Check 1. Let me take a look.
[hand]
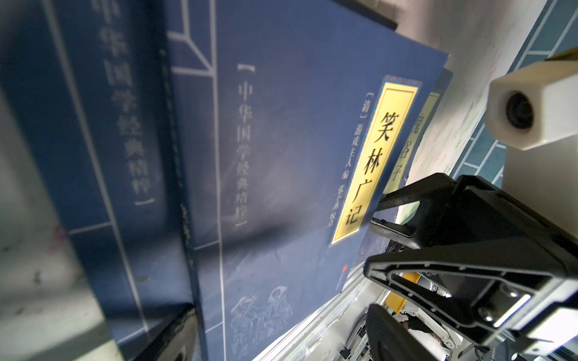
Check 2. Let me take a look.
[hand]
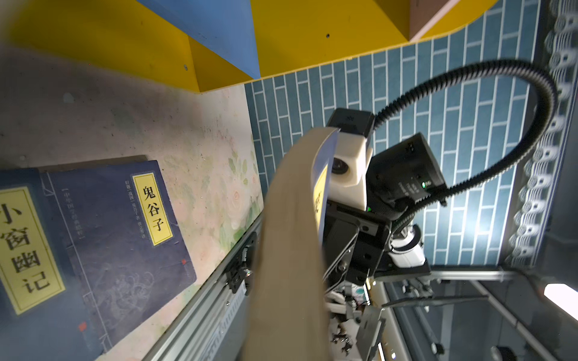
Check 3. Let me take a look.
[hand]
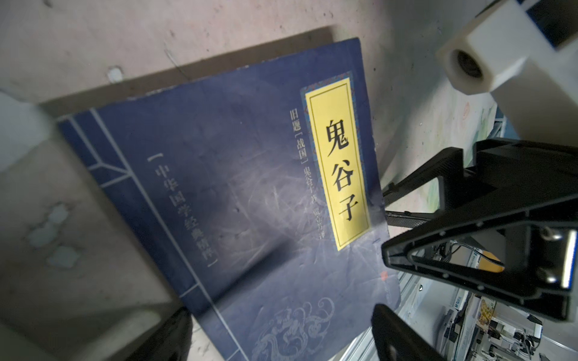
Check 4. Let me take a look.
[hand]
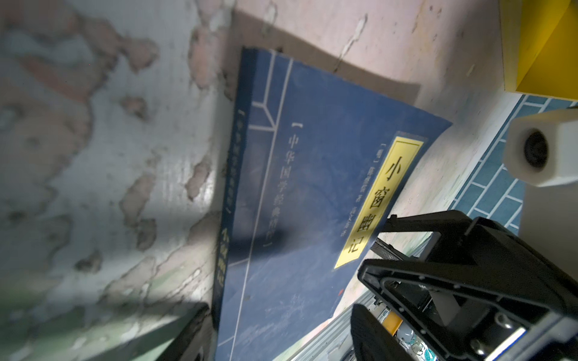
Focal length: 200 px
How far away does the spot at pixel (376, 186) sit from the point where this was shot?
10.9 cm
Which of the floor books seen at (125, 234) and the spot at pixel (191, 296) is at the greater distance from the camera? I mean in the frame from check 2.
the spot at pixel (191, 296)
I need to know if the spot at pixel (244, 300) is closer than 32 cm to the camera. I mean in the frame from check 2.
no
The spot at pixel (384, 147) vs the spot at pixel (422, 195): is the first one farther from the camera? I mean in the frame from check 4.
no
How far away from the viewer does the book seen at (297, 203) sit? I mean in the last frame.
8.2 cm
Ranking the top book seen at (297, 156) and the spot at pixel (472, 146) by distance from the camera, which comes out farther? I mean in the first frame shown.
the spot at pixel (472, 146)
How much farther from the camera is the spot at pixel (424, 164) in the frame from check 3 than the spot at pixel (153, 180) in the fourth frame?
9.9 cm
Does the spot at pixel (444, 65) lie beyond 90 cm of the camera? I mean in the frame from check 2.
no
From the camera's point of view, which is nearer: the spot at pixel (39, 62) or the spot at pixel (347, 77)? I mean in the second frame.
the spot at pixel (39, 62)
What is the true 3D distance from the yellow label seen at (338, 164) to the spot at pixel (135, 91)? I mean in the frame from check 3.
9.2 cm
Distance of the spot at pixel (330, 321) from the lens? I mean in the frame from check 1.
34.7 cm
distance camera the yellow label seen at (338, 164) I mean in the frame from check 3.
10.9 cm
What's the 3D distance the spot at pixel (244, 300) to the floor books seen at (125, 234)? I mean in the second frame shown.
39.9 cm
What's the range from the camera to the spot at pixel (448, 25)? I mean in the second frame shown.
29.9 cm
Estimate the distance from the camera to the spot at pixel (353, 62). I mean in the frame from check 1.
7.5 cm
